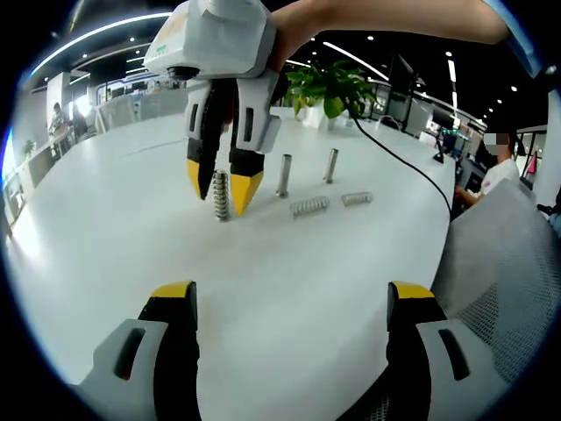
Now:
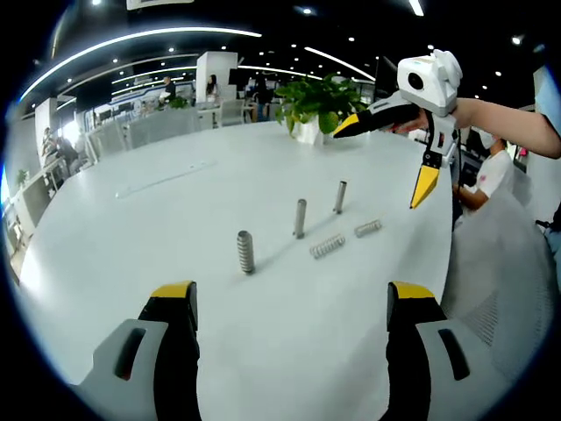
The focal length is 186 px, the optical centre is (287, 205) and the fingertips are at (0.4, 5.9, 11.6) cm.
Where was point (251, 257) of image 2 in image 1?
[227, 202]
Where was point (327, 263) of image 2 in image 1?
[308, 223]
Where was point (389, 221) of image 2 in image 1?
[381, 197]
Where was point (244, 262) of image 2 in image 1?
[219, 206]
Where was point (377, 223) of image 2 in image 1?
[368, 195]
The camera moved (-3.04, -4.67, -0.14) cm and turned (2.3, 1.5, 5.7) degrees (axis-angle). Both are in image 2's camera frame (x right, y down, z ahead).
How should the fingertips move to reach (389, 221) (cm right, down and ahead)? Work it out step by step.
Same point in image 1: (381, 197)
Lens distortion: too large to triangulate
Depth by eye: about 30.2 cm
Right of the camera: about 18.6 cm
Down from the camera: about 3.0 cm
From the fingertips = (right, down, depth) - fingertips = (18.6, 3.0, 30.2) - (0.4, 5.9, 11.6) = (18.2, -2.9, 18.6) cm
Would the fingertips close on that exact spot? no
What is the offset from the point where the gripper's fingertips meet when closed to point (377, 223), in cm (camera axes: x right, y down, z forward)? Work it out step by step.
Same point in image 1: (368, 195)
Lens distortion: too large to triangulate
Depth by eye: about 27.7 cm
Right of the camera: about 14.6 cm
Down from the camera: about 2.9 cm
From the fingertips = (right, down, depth) - fingertips = (14.6, 2.9, 27.7) - (0.4, 5.9, 11.6) = (14.2, -3.0, 16.1) cm
Would the fingertips close on that exact spot? no
